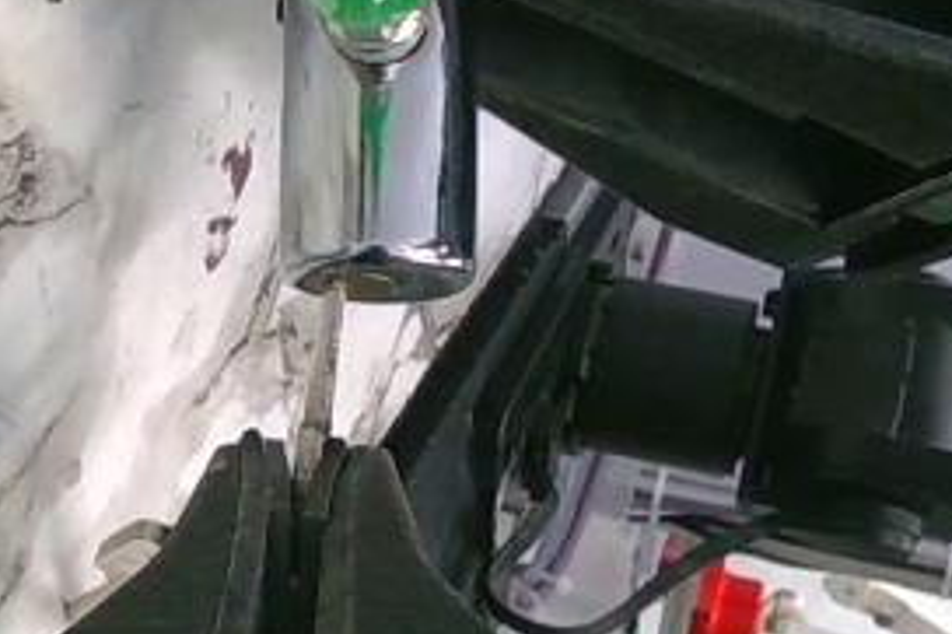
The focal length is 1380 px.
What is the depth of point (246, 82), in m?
0.203
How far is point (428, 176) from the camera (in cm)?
14.3
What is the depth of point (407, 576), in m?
0.103
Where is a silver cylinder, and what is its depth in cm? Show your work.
Pixel: (379, 120)
Edges: (285, 129), (474, 129)
Apparent span = 474 - 285 = 189 px
Physical span ≈ 2.0 cm
Distance = focal length × physical span / apparent span = 1380 × 2.0 / 189 = 14.6 cm
